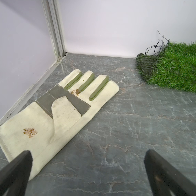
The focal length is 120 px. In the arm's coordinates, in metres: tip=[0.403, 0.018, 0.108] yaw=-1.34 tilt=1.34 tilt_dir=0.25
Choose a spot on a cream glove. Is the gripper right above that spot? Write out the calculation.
Cream glove: at (62, 114)
Where the gripper would land: (90, 189)
Gap right in the picture ≈ -0.053 m
Gap up in the picture ≈ 0.111 m
Picture right, in the arm's axes = (cos(yaw), sin(yaw)) = (cos(-1.34), sin(-1.34)) = (0.229, -0.973)
Picture up, in the arm's axes = (-sin(yaw), cos(yaw)) = (0.973, 0.229)
Move = gap right * picture right + gap up * picture up = -0.053 * (0.229, -0.973) + 0.111 * (0.973, 0.229) = (0.096, 0.077) m
New position = tip + move = (0.403, 0.018) + (0.096, 0.077) = (0.499, 0.095) m
Length of the move = sqrt(0.096^2 + 0.077^2) = 0.123 m
Lined up (within 0.02 m)? 0.123 >= 0.02, so no
